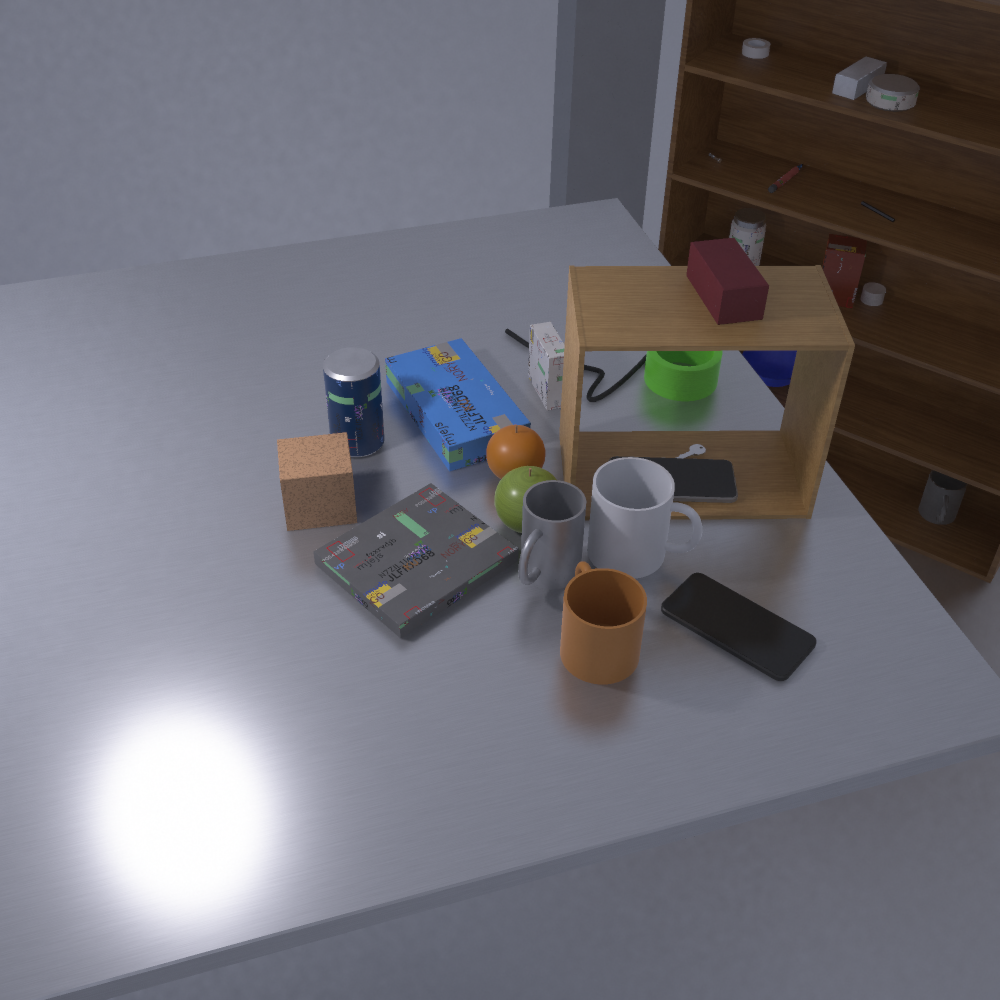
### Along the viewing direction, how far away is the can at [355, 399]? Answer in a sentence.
The camera sees the can at [355, 399] at a depth of 4.6 feet.

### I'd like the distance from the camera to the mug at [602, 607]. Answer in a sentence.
The mug at [602, 607] lies at roughly 4.1 feet from the camera.

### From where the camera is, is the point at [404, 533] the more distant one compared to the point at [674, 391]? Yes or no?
No.

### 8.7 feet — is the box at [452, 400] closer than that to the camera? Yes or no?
Yes.

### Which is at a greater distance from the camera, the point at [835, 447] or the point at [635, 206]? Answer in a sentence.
Checking the point at [835, 447] against the point at [635, 206], the farther from the camera turns out to be the point at [635, 206].

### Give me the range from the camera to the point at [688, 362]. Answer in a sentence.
The picture puts the point at [688, 362] at a depth of 5.3 feet.

